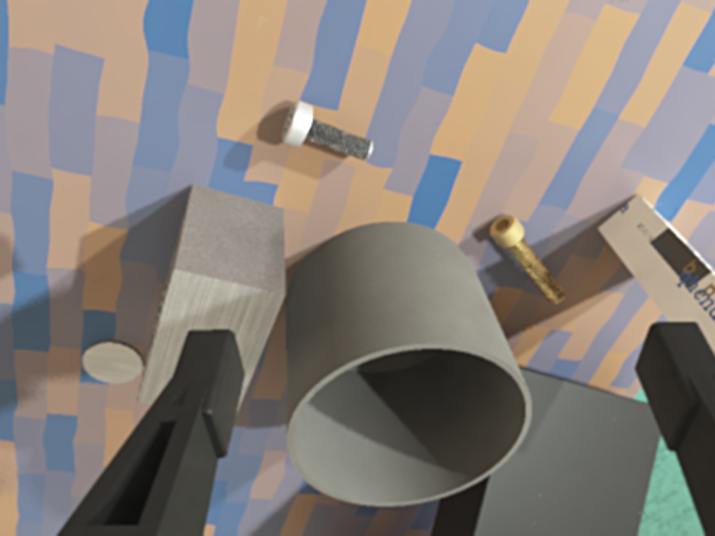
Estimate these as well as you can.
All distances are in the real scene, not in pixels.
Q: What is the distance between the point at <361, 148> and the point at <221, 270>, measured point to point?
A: about 3 in
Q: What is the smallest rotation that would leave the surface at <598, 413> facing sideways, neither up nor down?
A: about 53 deg
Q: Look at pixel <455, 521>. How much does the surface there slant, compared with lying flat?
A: about 90 deg
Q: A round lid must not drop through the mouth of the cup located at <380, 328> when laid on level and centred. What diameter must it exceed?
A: about 3 in
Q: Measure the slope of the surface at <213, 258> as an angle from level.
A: about 90 deg
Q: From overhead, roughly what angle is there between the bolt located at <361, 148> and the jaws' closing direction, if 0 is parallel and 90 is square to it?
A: about 27 deg
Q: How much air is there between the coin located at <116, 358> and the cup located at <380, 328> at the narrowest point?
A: about 3 in
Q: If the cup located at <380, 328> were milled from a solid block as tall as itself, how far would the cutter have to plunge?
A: about 3 in
